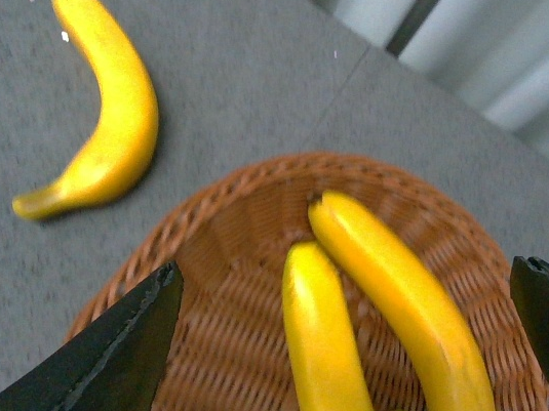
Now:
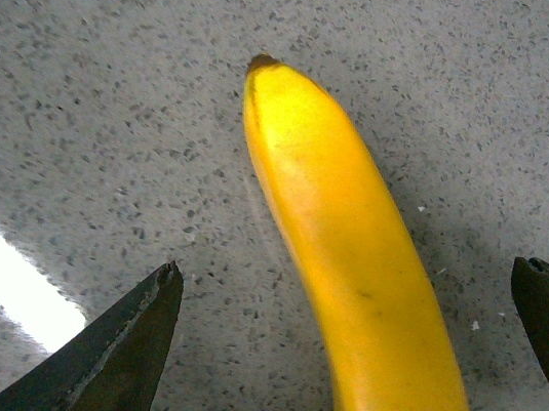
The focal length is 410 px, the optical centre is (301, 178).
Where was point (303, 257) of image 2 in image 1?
[77, 35]
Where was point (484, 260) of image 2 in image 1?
[185, 68]
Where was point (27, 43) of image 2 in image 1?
out of view
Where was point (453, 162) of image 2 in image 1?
[167, 34]
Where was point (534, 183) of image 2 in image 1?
[210, 43]
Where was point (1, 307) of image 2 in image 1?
out of view
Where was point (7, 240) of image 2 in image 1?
out of view
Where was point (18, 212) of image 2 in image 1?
out of view
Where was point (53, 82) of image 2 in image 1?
out of view
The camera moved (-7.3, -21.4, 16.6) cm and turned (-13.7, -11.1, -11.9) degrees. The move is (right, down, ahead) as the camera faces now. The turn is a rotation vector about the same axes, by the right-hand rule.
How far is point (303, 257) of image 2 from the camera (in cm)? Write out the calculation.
Match in image 1: (77, 35)
Lens distortion: small
With the camera's turn undone = (77, 35) rotated by (13.7, 11.1, 11.9) degrees = (195, -109)
Disparity in y = -109 - 257 = -366 px
Pixels from centre = -109 - 178 = -287 px
Depth = (focal length * move down - pixels from centre * move ahead) / disparity = (410 * (-21.4) - (-287) * 16.6) / (-366) = (-8774 - (-4764.2)) / (-366) = -4009.8 / (-366) = 11.0 cm
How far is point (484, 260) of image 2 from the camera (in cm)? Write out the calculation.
Match in image 1: (185, 68)
Lens distortion: small
With the camera's turn undone = (185, 68) rotated by (13.7, 11.1, 11.9) degrees = (297, -56)
Disparity in y = -56 - 260 = -316 px
Pixels from centre = -56 - 178 = -234 px
Depth = (focal length * move down - pixels from centre * move ahead) / disparity = (410 * (-21.4) - (-234) * 16.6) / (-316) = (-8774 - (-3884.4)) / (-316) = -4889.6 / (-316) = 15.5 cm
